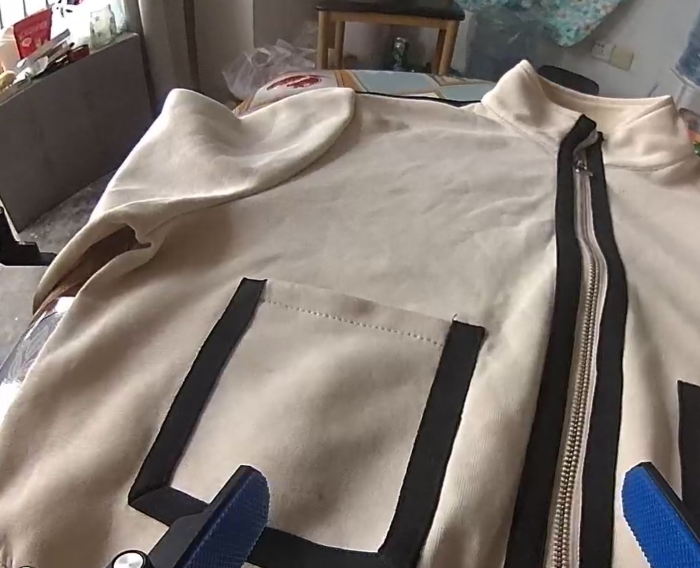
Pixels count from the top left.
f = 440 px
cream zip jacket in view = Yes
